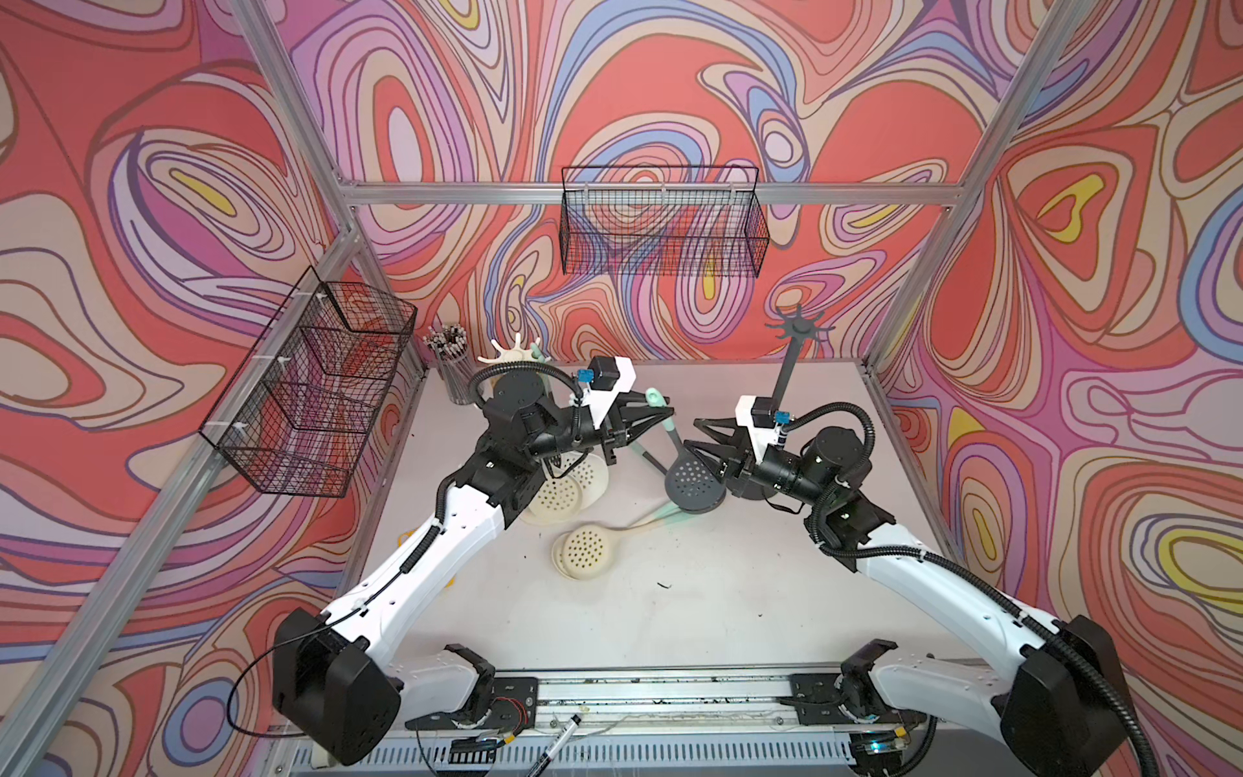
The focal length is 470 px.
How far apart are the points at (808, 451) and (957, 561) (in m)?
0.614
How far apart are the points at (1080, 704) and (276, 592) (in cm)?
101.0
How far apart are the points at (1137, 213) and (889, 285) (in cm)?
49.2
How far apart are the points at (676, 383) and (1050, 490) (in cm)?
77.5
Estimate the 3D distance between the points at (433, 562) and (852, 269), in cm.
102.8
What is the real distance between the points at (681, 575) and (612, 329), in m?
0.608
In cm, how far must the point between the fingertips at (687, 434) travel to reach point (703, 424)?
2.7
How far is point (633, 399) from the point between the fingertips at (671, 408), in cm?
5.5
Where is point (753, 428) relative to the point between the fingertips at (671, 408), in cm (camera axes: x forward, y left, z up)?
-2.4, -10.2, -2.6
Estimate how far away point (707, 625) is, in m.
0.821
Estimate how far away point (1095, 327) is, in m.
0.665
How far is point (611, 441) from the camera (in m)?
0.564
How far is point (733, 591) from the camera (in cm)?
86.7
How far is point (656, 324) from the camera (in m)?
1.186
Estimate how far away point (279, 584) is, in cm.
76.9
